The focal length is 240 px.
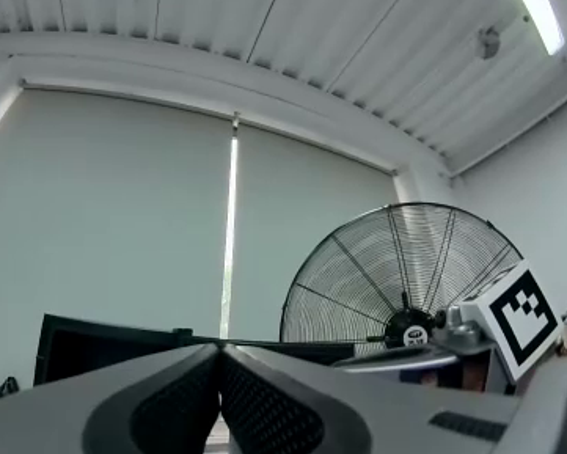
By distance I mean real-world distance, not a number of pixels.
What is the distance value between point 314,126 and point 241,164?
0.814 metres

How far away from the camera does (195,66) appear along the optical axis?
58.31 inches

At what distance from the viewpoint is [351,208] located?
79.07 inches

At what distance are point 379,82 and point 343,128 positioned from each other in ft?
1.720

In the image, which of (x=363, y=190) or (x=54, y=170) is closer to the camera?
(x=54, y=170)

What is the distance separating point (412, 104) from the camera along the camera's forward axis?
2178 mm

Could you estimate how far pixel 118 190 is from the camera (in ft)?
3.673

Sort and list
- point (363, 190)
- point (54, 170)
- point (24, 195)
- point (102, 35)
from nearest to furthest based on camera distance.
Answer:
1. point (24, 195)
2. point (54, 170)
3. point (102, 35)
4. point (363, 190)

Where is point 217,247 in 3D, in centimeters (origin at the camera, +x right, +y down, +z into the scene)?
(-37.0, 11.7, 130.6)

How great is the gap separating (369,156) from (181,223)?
195.3cm

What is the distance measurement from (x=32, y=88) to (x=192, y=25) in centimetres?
134.1

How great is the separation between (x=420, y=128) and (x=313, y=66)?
141.7 centimetres

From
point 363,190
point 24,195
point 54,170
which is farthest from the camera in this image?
point 363,190

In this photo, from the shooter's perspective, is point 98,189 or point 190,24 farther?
point 190,24

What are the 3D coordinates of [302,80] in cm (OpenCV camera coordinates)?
(21.4, -123.8, 190.0)

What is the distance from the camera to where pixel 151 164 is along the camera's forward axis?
1288 mm

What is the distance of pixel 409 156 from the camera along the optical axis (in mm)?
2547

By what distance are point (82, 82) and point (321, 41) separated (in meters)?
1.814

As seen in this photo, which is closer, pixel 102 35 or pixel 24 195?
pixel 24 195

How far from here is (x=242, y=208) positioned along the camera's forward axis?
4.876 ft

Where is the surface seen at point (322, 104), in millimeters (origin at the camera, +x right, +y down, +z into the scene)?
(379, -1055, 1998)

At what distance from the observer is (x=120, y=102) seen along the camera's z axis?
1.334m

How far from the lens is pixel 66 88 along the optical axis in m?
1.123
